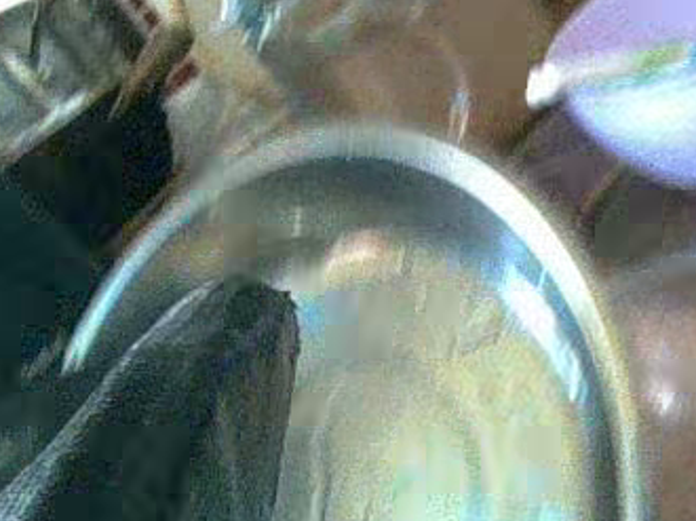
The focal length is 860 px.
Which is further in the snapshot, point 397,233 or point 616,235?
point 616,235

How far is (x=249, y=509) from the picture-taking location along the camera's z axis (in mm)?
83

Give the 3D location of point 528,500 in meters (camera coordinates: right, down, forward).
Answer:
(0.036, 0.047, 0.165)

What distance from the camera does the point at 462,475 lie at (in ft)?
0.581

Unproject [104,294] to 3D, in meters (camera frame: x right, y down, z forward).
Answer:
(-0.064, 0.009, 0.235)

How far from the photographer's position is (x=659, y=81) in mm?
212

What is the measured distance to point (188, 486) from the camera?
6.7cm

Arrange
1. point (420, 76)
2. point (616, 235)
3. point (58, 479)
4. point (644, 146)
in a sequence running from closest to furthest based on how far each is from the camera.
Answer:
point (58, 479) → point (644, 146) → point (616, 235) → point (420, 76)

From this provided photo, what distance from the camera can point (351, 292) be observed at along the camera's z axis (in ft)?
0.683

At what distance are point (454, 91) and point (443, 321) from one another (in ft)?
0.755

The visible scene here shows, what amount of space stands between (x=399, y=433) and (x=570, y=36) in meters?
0.184

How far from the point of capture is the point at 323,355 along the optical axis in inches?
8.32

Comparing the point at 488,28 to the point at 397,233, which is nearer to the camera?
the point at 397,233

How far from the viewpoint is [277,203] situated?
0.213 meters

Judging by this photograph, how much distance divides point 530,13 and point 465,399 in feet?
0.897

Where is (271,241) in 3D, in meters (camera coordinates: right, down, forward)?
(-0.019, -0.005, 0.218)

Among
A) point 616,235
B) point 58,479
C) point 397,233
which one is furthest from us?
point 616,235

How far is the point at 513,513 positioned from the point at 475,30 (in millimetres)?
279

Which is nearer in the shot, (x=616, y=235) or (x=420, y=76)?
(x=616, y=235)

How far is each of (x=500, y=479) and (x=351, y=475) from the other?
0.129 feet

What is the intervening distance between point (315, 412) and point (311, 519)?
0.025m

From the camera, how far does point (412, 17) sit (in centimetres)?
38.5

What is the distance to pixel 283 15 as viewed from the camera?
0.405 meters
